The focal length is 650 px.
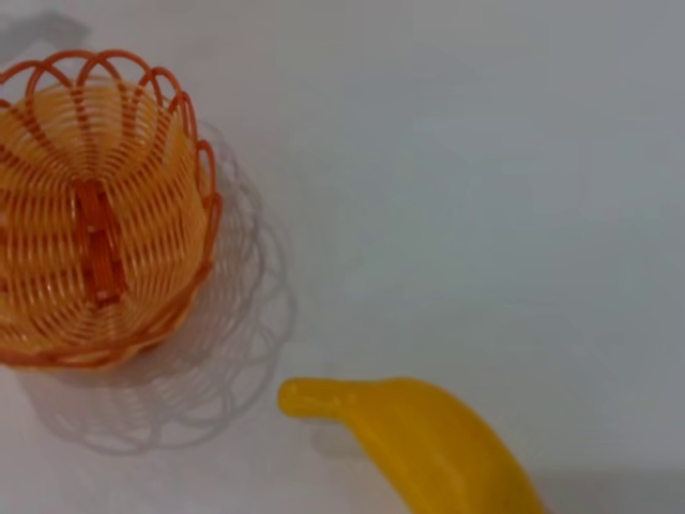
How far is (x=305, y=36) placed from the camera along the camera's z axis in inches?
15.54

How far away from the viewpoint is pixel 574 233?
0.933 feet

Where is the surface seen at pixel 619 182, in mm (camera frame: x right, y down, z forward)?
(123, -35, 299)

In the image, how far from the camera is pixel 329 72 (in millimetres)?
372

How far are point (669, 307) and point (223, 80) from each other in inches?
10.34

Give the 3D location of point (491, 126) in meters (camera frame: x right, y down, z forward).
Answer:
(0.072, -0.067, 0.331)

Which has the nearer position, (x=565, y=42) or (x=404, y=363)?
(x=404, y=363)

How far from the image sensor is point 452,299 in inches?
10.66

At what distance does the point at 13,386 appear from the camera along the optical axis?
268 mm

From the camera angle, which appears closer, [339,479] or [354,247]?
[339,479]

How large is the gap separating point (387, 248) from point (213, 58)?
18.2 cm

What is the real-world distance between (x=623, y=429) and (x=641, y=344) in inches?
1.44

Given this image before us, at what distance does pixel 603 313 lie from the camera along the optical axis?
0.852 feet

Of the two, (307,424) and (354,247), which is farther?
(354,247)

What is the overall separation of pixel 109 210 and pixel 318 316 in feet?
0.389

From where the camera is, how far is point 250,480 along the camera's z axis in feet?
0.769

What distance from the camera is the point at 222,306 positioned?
0.922 feet

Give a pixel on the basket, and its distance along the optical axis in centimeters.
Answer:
(97, 258), 29.4 centimeters

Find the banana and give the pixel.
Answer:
[428,439]
